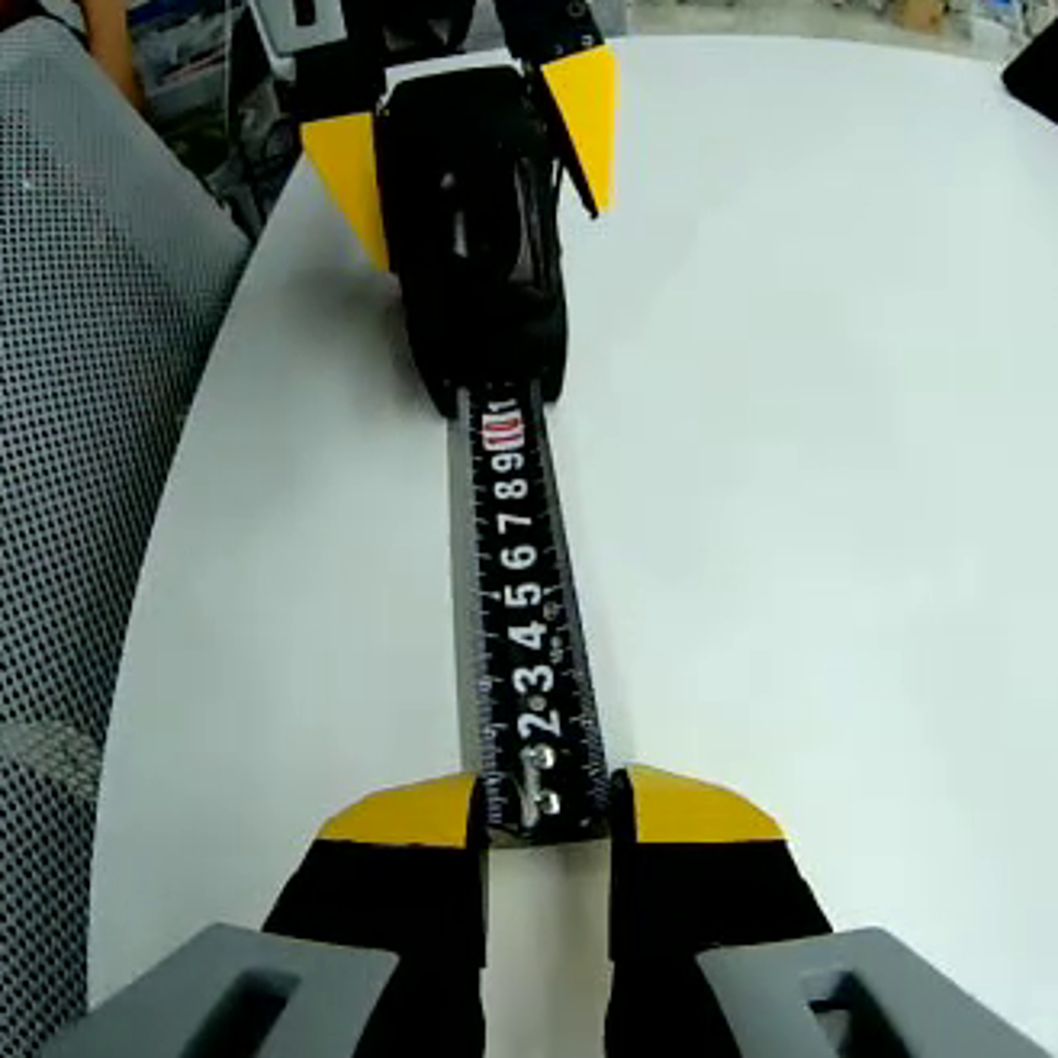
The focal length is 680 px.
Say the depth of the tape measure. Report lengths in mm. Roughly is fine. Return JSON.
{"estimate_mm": 118}
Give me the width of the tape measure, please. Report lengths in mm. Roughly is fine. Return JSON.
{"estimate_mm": 25}
